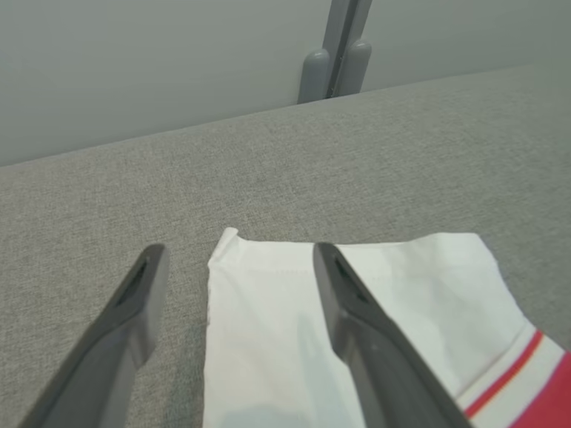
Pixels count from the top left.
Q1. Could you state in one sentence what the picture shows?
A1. The picture shows two dark gripper fingers positioned over a white and red cloth on a grey surface.

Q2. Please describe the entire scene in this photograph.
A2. A piece of white fabric with red near its lower right edge lies on a grey, textured surface. Two dark, blurred gripper fingers extend into view from the bottom of the picture. Behind the surface is a plain grey-green background, with grey upright parts visible near the top.

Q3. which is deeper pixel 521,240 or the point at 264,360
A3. pixel 521,240

